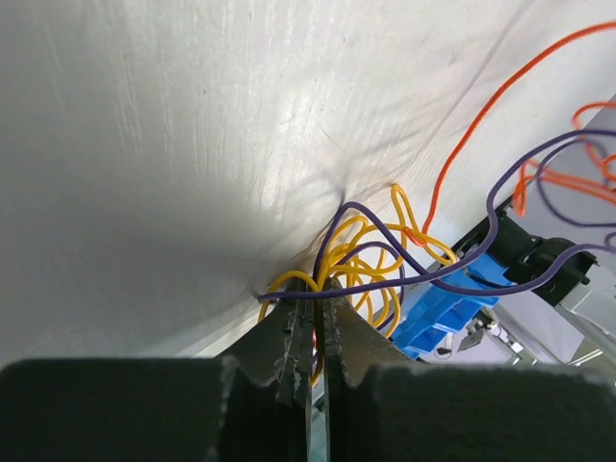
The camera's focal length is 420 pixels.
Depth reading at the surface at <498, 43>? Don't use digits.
thirteen centimetres
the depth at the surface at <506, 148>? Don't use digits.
twenty-nine centimetres
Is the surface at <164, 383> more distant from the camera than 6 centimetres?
no
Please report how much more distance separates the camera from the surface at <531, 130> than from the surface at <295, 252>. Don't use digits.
eighteen centimetres
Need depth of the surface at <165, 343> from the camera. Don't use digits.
eleven centimetres
